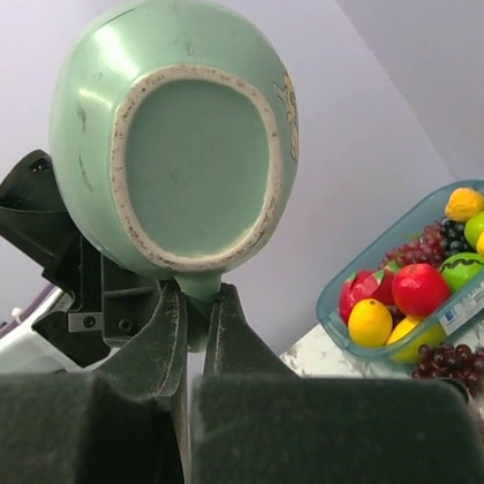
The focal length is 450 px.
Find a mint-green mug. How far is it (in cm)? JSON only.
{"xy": [173, 122], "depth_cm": 10.0}
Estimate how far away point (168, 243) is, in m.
0.107
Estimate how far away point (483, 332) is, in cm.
64.3
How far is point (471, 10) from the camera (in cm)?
56.5
